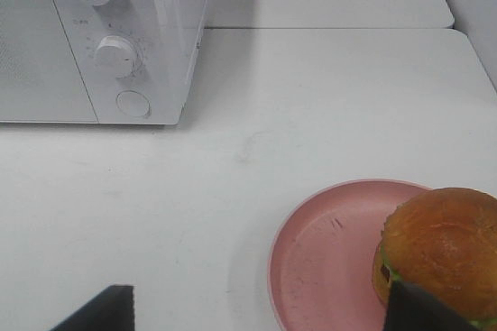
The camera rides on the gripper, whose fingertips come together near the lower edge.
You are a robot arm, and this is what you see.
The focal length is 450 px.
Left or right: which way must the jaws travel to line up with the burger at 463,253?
Right.

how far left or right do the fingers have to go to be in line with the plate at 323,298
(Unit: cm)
Right by 5.9 centimeters.

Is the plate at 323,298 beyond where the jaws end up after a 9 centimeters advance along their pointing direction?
Yep.

